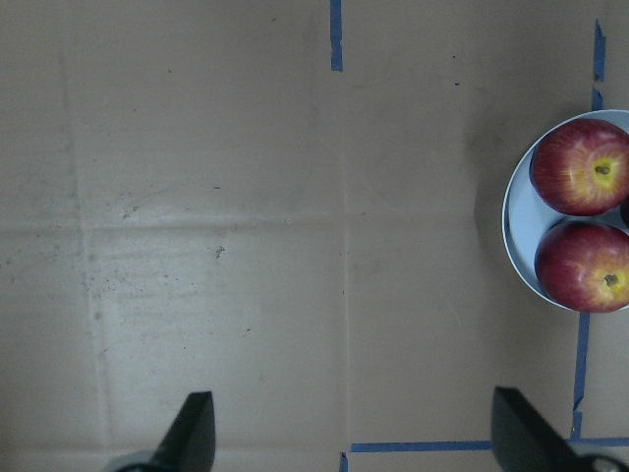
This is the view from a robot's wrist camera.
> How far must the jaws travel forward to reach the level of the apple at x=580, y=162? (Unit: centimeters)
20
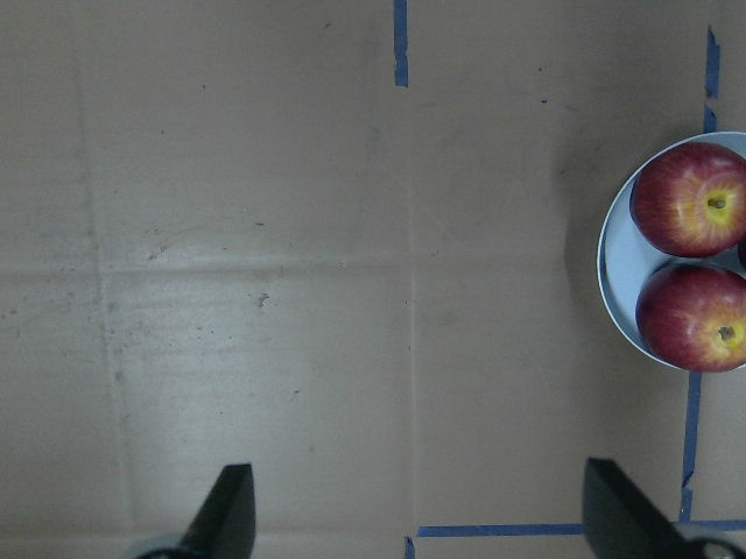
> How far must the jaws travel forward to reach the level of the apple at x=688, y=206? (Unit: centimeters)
20
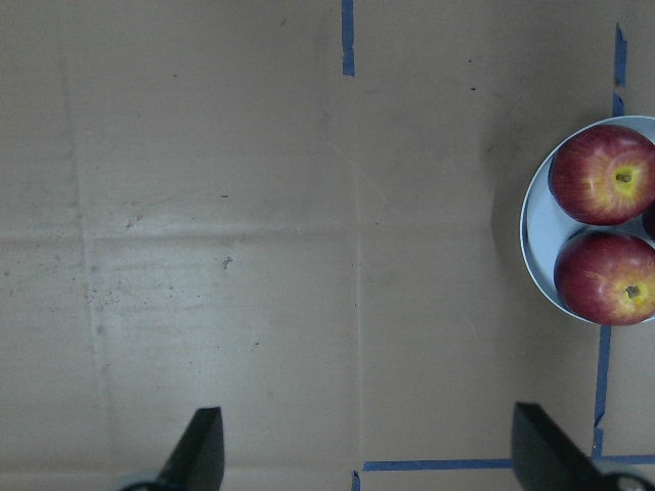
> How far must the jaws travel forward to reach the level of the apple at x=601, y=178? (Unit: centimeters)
20
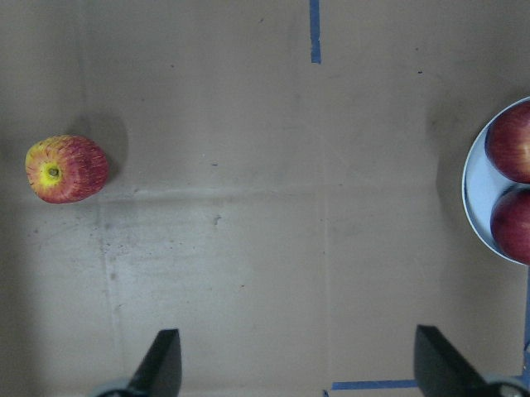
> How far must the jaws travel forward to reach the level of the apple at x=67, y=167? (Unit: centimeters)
21
